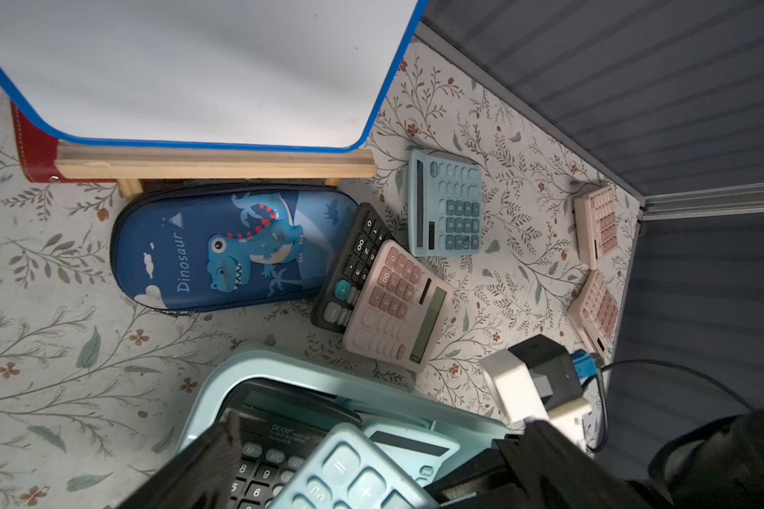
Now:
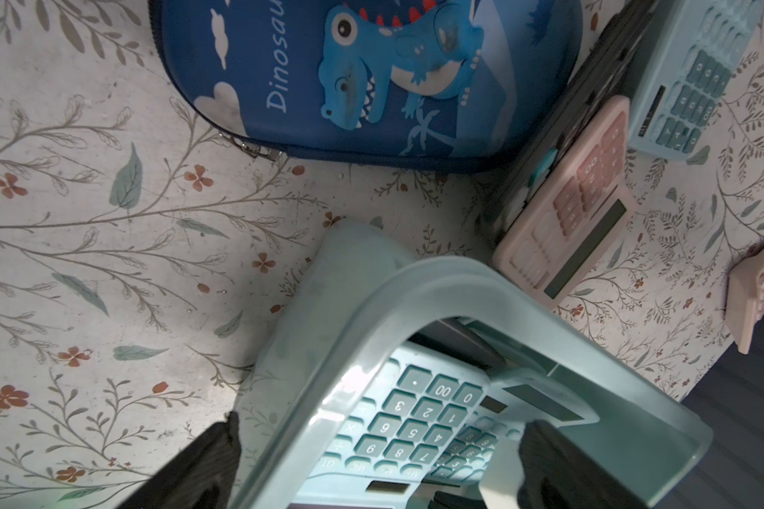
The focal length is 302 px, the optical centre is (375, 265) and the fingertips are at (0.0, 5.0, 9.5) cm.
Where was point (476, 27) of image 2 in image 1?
[296, 226]
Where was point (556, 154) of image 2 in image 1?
[347, 280]
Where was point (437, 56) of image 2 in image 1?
[275, 245]
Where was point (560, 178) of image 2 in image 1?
[367, 289]
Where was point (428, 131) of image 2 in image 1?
[281, 280]
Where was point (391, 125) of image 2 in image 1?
[257, 282]
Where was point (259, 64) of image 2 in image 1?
[171, 271]
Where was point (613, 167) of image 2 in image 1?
[411, 272]
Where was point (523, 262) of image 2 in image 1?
[367, 343]
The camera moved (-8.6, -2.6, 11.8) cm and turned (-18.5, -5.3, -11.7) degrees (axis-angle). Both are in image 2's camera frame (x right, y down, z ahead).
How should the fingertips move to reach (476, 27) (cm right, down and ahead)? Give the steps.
Same point in image 1: (296, 226)
Lens distortion: small
Corrected for the turn = (296, 226) rotated by (18.5, 5.3, 11.7) degrees = (339, 107)
Parallax in x = 339 - 476 = -137 px
Pixels from centre = 339 - 375 = -36 px
Depth = (focal length * move right - pixels from centre * move ahead) / parallax = (302 * (-8.6) - (-36) * 11.8) / (-137) = (-2597.2 - (-424.8)) / (-137) = -2172.4 / (-137) = 15.9 cm
Right of the camera ~ 5.3 cm
Down from the camera ~ -11.8 cm
Offset = (right, down, depth) - fingertips = (5.3, -11.8, 15.9) - (0.0, 5.0, 9.5) = (5.3, -16.8, 6.4) cm
If I closed now, would that point be between the fingertips? no
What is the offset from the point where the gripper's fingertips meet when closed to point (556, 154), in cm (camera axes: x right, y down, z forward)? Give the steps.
Same point in image 1: (347, 280)
Lens distortion: small
Corrected for the turn = (347, 280) rotated by (18.5, 5.3, 11.7) degrees = (382, 178)
Parallax in x = 382 - 556 = -174 px
Pixels from centre = 382 - 375 = 7 px
Depth = (focal length * move right - pixels from centre * move ahead) / parallax = (302 * (-8.6) - 7 * 11.8) / (-174) = (-2597.2 - 82.6) / (-174) = -2679.8 / (-174) = 15.4 cm
Right of the camera ~ 9.2 cm
Down from the camera ~ -5.3 cm
Offset = (right, down, depth) - fingertips = (9.2, -5.3, 15.4) - (0.0, 5.0, 9.5) = (9.2, -10.3, 5.9) cm
If I closed now, would that point be between the fingertips? no
